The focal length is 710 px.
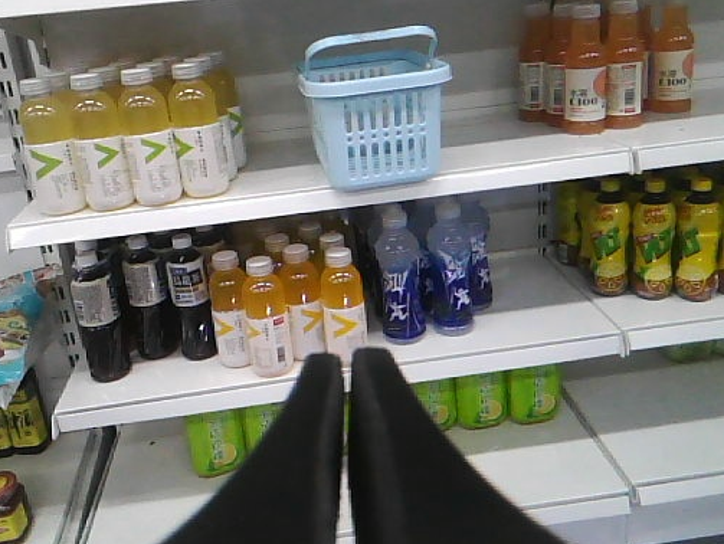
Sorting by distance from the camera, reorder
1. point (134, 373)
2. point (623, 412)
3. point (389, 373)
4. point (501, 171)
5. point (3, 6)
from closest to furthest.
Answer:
point (389, 373)
point (3, 6)
point (501, 171)
point (134, 373)
point (623, 412)

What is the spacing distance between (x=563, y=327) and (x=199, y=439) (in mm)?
654

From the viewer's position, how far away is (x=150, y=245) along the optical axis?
115.0 centimetres

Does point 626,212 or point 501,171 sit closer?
point 501,171

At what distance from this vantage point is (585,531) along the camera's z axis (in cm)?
123.5

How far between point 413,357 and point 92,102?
606mm

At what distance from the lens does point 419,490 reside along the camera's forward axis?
78 millimetres

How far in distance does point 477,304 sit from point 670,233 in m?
0.34

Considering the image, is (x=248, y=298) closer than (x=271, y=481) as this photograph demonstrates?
No

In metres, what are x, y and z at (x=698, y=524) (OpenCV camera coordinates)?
(0.571, 0.427, 1.269)

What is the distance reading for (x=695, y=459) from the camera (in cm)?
125.1

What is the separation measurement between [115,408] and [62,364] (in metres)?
0.39

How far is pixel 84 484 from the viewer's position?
4.288 feet

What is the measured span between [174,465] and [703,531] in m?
0.93

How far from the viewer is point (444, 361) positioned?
3.708ft

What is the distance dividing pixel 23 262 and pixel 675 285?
1162 mm

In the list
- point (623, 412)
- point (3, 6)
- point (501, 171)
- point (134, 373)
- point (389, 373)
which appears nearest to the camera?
point (389, 373)

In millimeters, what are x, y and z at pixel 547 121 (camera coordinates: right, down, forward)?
(316, -257, 1210)

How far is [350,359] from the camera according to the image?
109.1 cm

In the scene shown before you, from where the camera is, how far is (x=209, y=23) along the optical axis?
1.22m

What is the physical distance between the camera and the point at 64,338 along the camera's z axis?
1.37 m

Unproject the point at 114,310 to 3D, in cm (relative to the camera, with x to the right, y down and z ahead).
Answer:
(-38.8, 5.9, 111.3)

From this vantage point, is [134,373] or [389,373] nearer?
[389,373]
